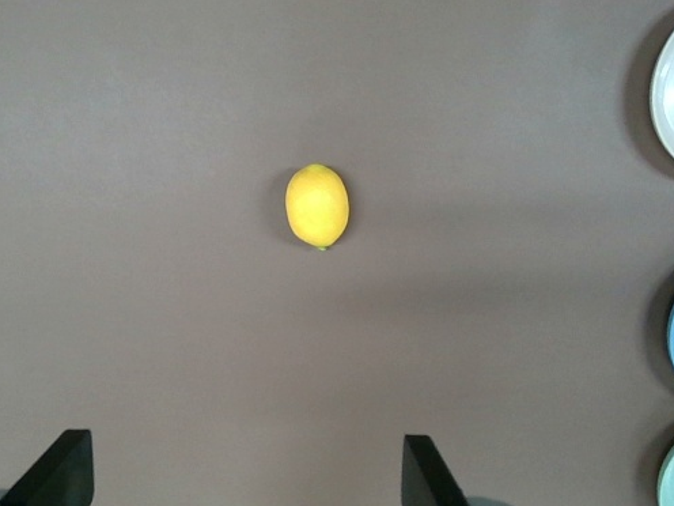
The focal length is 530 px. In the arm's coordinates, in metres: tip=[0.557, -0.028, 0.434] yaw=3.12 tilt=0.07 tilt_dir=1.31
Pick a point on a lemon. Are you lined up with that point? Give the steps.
Lemon: at (318, 201)
Going straight down, the gripper lands at: (278, 258)
Error right in the image ≈ 0.043 m
Error up in the image ≈ 0.065 m
Image right, in the arm's axes = (cos(yaw), sin(yaw)) = (cos(3.12), sin(3.12)) = (-1.000, 0.022)
Image up, in the arm's axes = (-sin(yaw), cos(yaw)) = (-0.022, -1.000)
Move = error right * image right + error up * image up = 0.043 * (-1.000, 0.022) + 0.065 * (-0.022, -1.000) = (-0.044, -0.064) m
New position = tip + move = (0.557, -0.028) + (-0.044, -0.064) = (0.513, -0.092) m
Distance to move = sqrt((-0.044)^2 + (-0.064)^2) = 0.078 m
Lined up (within 0.02 m)? 0.078 >= 0.02, so no
